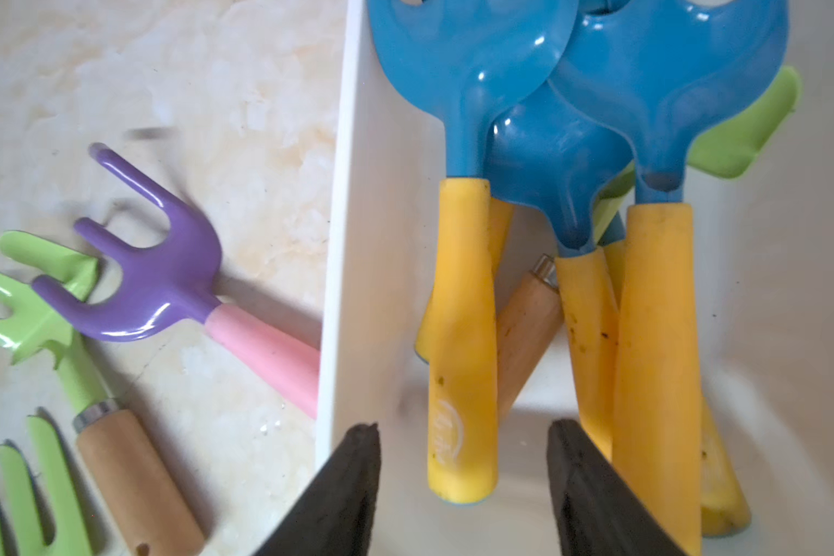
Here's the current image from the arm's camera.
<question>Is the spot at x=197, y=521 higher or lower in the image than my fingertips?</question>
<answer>lower</answer>
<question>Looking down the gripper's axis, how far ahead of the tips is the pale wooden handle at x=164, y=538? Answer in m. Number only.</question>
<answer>0.031</answer>
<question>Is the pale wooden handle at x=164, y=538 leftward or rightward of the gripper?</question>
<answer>left</answer>
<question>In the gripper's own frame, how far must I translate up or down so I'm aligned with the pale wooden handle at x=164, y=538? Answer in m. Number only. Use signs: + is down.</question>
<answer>0.102</answer>
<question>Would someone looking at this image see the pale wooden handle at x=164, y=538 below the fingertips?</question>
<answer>yes</answer>
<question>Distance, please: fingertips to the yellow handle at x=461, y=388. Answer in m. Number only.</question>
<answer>0.025</answer>
